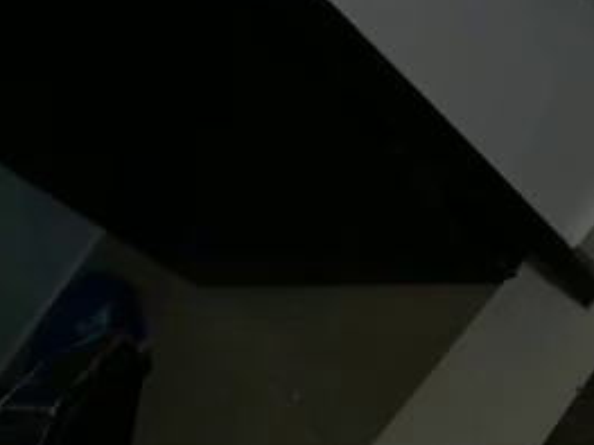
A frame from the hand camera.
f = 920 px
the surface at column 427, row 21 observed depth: 85.4cm.
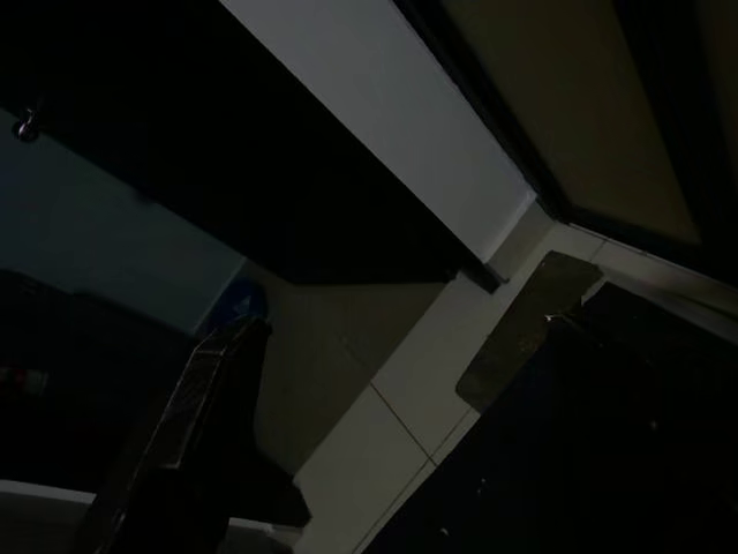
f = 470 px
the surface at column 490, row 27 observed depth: 69.4cm.
